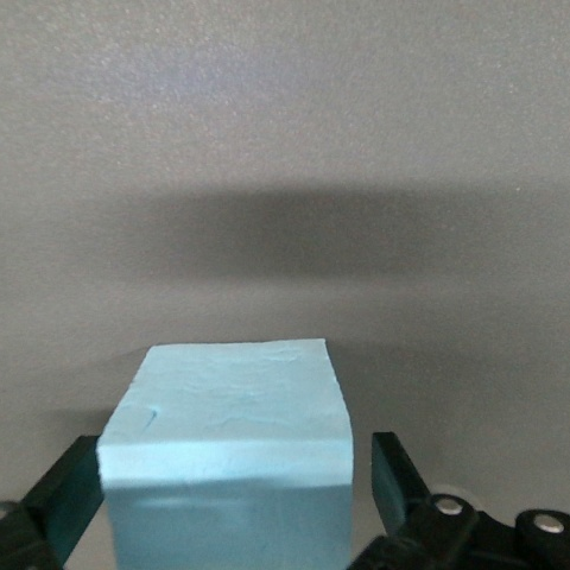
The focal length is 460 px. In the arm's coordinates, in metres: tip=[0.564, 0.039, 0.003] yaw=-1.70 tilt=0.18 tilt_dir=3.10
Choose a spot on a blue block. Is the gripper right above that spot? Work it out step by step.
Blue block: pixel (227, 451)
Where the gripper would land: (240, 452)
Offset right in the image ≈ 0.001 m
Offset up in the image ≈ 0.040 m
Image right, in the arm's axes = (cos(yaw), sin(yaw)) = (cos(-1.70), sin(-1.70)) = (-0.129, -0.992)
Image up, in the arm's axes = (-sin(yaw), cos(yaw)) = (0.992, -0.129)
Move = offset right × image right + offset up × image up = 0.001 × (-0.129, -0.992) + 0.040 × (0.992, -0.129) = (0.040, -0.006) m
Goal = tip + move = (0.564, 0.039) + (0.040, -0.006) = (0.604, 0.033) m
Distance to move = √(0.040² + (-0.006)²) = 0.040 m
Lined up (within 0.02 m)? 0.040 ≥ 0.02, so no
